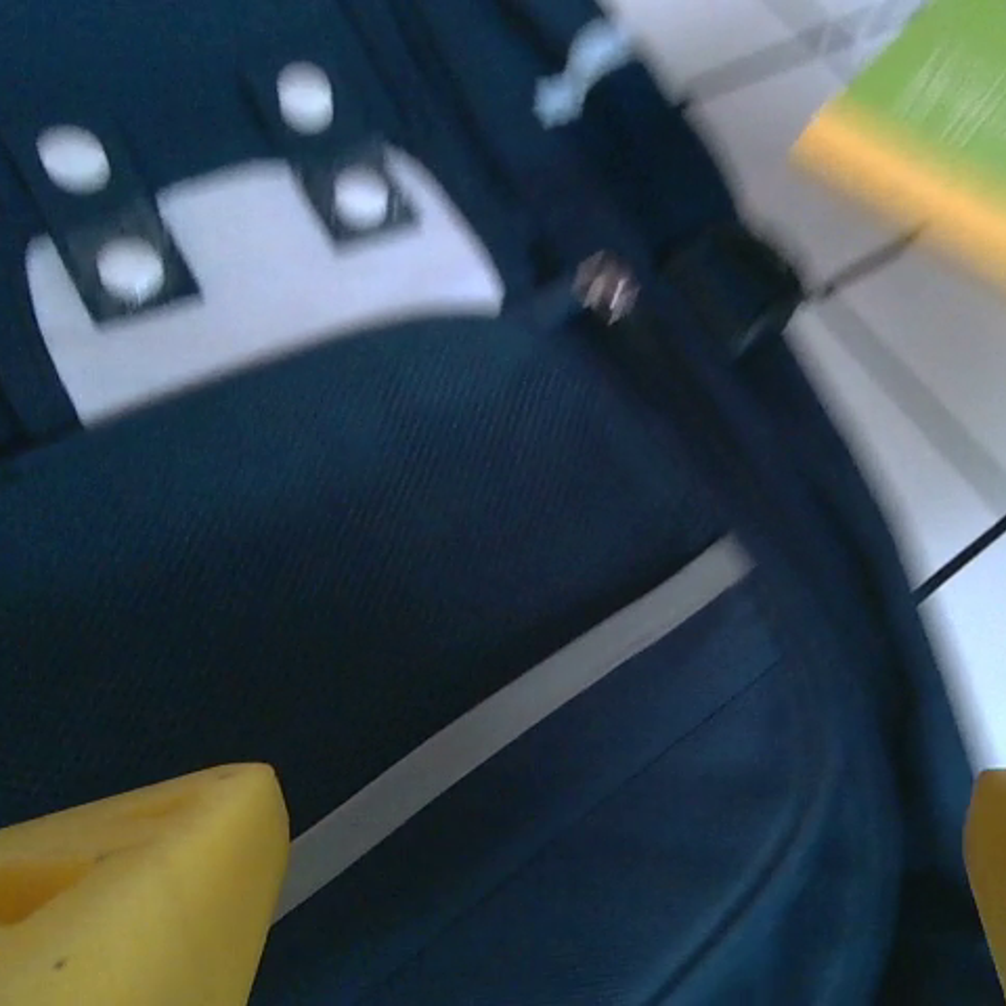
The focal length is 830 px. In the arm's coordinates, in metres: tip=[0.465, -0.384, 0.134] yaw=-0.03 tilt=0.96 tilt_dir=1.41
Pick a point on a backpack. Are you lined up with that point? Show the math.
Backpack: pixel (401, 466)
Going straight down, the gripper lands at: (559, 857)
Gap right in the picture ≈ -0.036 m
Gap up in the picture ≈ 0.077 m
Picture right, in the arm's axes = (cos(yaw), sin(yaw)) = (cos(-0.03), sin(-0.03)) = (1.000, -0.030)
Picture up, in the arm's axes = (-sin(yaw), cos(yaw)) = (0.030, 1.000)
Move = gap right * picture right + gap up * picture up = -0.036 * (1.000, -0.030) + 0.077 * (0.030, 1.000) = (-0.034, 0.078) m
Target = tip + move = (0.465, -0.384) + (-0.034, 0.078) = (0.431, -0.306) m
Distance to move = sqrt((-0.034)^2 + 0.078^2) = 0.085 m
Lined up (within 0.02 m)? 0.085 >= 0.02, so no
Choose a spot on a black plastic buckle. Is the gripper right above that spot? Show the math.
Black plastic buckle: pixel (736, 281)
Going straight down, the gripper lands at: (559, 857)
Gap right in the picture ≈ 0.043 m
Gap up in the picture ≈ 0.142 m
Picture right, in the arm's axes = (cos(yaw), sin(yaw)) = (cos(-0.03), sin(-0.03)) = (1.000, -0.030)
Picture up, in the arm's axes = (-sin(yaw), cos(yaw)) = (0.030, 1.000)
Move = gap right * picture right + gap up * picture up = 0.043 * (1.000, -0.030) + 0.142 * (0.030, 1.000) = (0.047, 0.141) m
Target = tip + move = (0.465, -0.384) + (0.047, 0.141) = (0.512, -0.243) m
Distance to move = sqrt(0.047^2 + 0.141^2) = 0.149 m
Lined up (within 0.02 m)? 0.149 >= 0.02, so no
